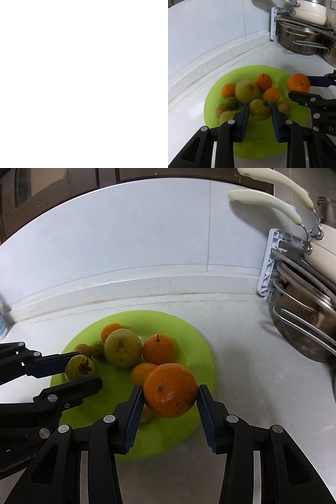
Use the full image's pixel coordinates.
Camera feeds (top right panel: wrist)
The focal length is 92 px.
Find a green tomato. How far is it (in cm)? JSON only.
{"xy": [260, 109], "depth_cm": 10.2}
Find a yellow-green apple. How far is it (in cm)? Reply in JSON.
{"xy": [246, 91], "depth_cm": 15.9}
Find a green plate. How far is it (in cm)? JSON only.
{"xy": [261, 144], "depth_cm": 12.8}
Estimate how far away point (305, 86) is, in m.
0.130
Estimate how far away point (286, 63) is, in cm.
29.1
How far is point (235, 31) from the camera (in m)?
0.274
